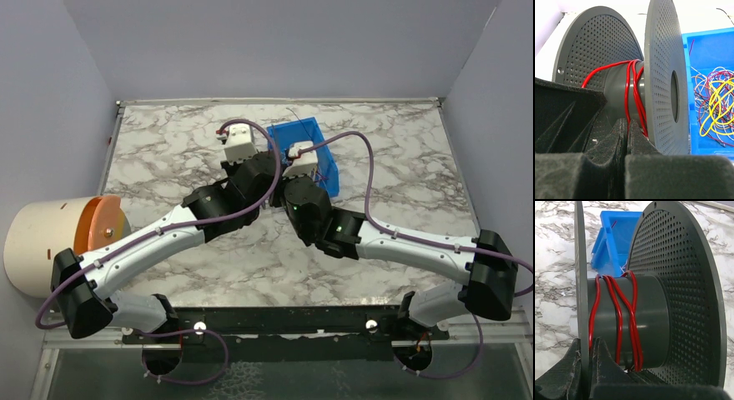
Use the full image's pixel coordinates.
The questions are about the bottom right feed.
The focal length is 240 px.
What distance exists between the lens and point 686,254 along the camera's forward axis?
0.15 m

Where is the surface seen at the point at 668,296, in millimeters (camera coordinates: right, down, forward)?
(23, -2, 169)

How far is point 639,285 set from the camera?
0.18m

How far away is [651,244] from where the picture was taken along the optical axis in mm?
194

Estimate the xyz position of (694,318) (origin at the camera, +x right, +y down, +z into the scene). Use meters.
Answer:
(0.034, 0.010, 0.140)

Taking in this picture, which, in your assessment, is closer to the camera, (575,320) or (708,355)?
(708,355)

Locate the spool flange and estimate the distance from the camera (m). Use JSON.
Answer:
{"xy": [581, 263], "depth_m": 0.110}

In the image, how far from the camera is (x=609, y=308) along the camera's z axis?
0.533 ft

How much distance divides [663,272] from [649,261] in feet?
0.08

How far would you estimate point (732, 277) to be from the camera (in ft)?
1.92

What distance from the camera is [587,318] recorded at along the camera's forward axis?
105 millimetres

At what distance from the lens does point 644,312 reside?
0.17 m

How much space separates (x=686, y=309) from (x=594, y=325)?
6.0cm

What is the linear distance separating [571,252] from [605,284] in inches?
12.20

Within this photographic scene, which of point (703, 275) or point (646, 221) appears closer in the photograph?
point (703, 275)

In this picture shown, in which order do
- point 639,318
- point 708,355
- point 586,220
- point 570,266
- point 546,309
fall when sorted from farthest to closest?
point 586,220, point 570,266, point 546,309, point 639,318, point 708,355

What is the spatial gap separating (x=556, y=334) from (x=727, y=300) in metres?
0.38

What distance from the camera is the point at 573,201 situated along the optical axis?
500 mm
